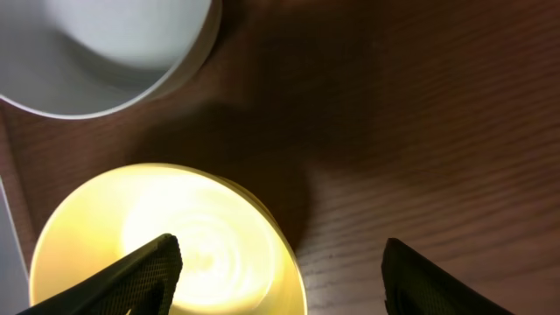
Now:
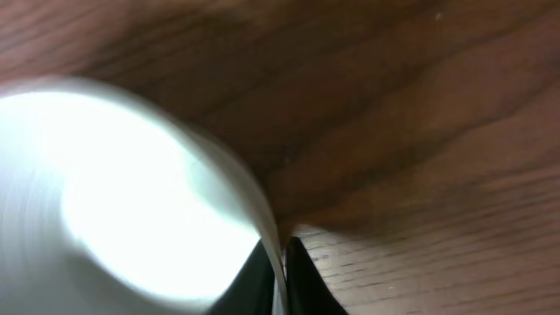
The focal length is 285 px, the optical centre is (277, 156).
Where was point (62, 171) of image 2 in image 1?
out of view
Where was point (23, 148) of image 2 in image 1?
out of view
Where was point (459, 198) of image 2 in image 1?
out of view
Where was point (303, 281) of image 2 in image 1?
on the gripper
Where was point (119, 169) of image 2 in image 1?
out of view
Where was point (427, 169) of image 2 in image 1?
out of view
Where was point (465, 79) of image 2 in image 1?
out of view
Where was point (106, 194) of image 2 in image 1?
out of view
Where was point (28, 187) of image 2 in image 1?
out of view
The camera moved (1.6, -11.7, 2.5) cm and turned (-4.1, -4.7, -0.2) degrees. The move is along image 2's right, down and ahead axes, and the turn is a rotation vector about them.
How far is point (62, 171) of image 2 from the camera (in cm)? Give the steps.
In image 1: out of view, so can't triangulate
Depth ~ 12.3 cm
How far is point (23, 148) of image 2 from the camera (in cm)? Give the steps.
In image 1: out of view, so can't triangulate
Depth ~ 12.3 cm
